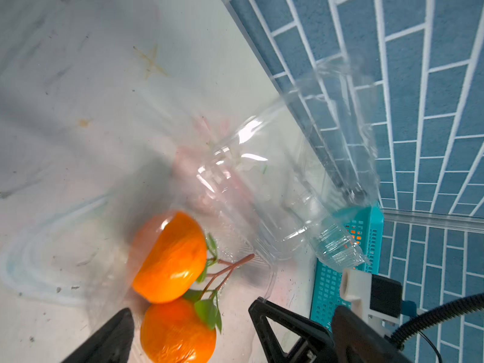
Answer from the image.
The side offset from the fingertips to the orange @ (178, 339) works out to 4.1 cm to the left.
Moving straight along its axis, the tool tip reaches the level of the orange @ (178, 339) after 2.6 cm.
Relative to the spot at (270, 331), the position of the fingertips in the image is higher.
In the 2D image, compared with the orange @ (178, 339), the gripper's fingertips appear higher.
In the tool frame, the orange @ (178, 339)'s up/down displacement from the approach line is 7.1 cm down.
